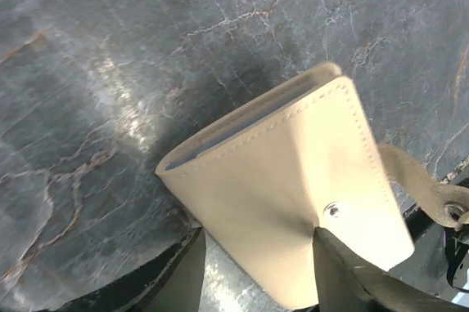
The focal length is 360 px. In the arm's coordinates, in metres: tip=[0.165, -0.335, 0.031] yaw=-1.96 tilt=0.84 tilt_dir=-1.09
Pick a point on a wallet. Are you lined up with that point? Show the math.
Wallet: pixel (276, 175)
Spot straight below the gripper: (258, 236)
Gap right in the image ≈ -0.004 m
Gap up in the image ≈ 0.031 m
Image right, in the arm's axes = (cos(yaw), sin(yaw)) = (cos(-1.96), sin(-1.96)) = (-0.379, -0.925)
Image up, in the arm's axes = (-sin(yaw), cos(yaw)) = (0.925, -0.379)
Move = gap right × image right + gap up × image up = -0.004 × (-0.379, -0.925) + 0.031 × (0.925, -0.379) = (0.030, -0.008) m
New position = tip + move = (0.165, -0.335) + (0.030, -0.008) = (0.195, -0.343) m
Distance to move = √(0.030² + (-0.008)²) = 0.031 m
Lined up (within 0.02 m)? 0.031 ≥ 0.02, so no
